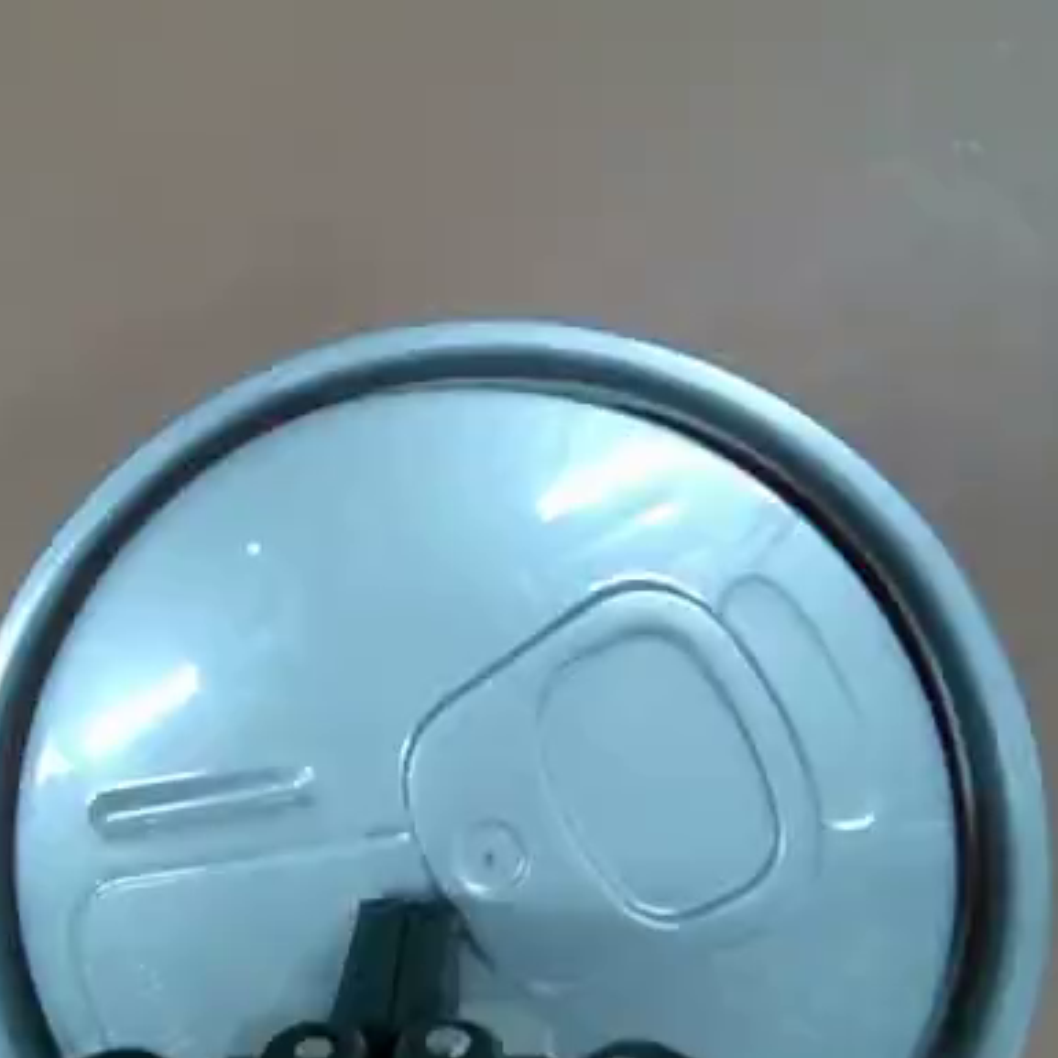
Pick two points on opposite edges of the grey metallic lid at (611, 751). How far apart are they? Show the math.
Actual size ≈ 14.6 cm
Edge pixels: (25, 694), (968, 787)
Size in pixels = √((968 - 25)² + (787 - 694)²) = 948 px
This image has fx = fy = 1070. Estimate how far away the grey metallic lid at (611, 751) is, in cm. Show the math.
Distance from the camera = focal length · actual size / size in pixels = 1070 · 14.6 / 948 = 16.5 cm
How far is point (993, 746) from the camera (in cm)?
15.2
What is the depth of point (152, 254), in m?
0.38
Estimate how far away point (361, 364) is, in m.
0.17
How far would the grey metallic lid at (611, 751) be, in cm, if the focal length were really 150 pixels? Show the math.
Distance from the camera = focal length · actual size / size in pixels = 150 · 14.6 / 948 = 2.3 cm
